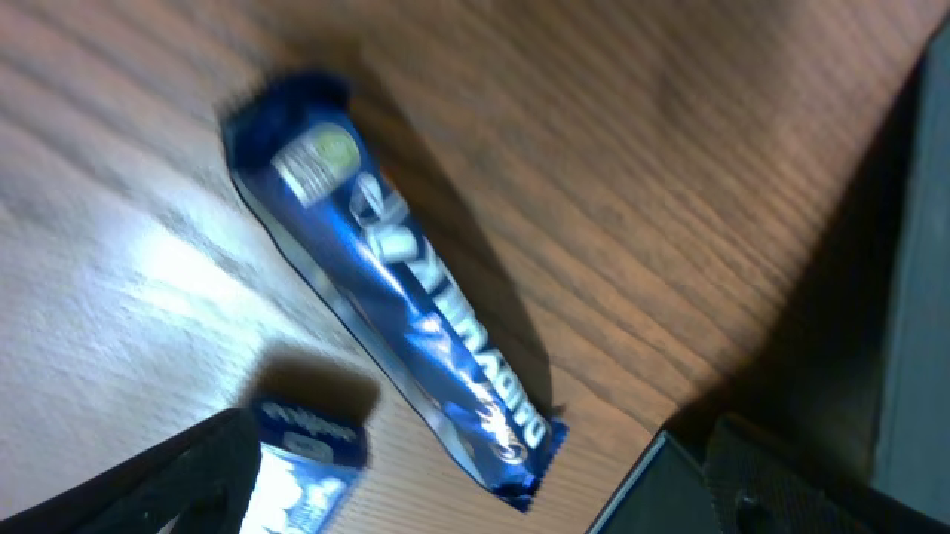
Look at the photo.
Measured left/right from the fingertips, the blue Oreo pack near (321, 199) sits 3 cm to the left.
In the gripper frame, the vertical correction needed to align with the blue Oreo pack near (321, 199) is 4 cm up.
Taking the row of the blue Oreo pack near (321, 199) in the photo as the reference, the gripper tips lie below it.
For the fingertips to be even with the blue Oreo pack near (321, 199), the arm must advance 3 cm.
